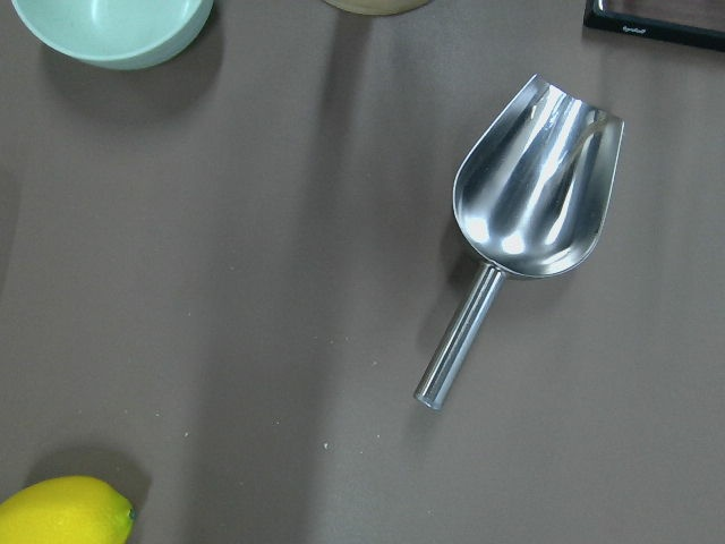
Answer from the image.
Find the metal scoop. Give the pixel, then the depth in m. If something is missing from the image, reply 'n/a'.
(531,214), 0.34 m
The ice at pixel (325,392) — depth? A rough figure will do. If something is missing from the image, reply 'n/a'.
n/a
